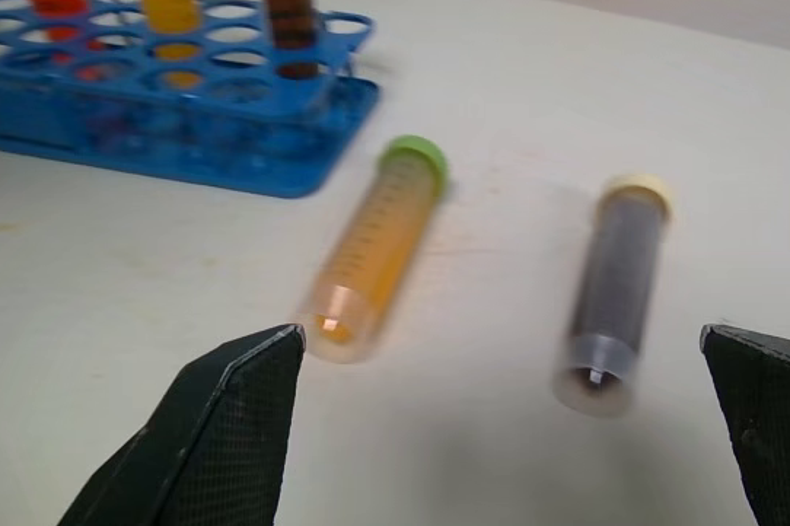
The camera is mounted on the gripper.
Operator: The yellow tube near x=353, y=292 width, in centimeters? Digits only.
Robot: 2.8
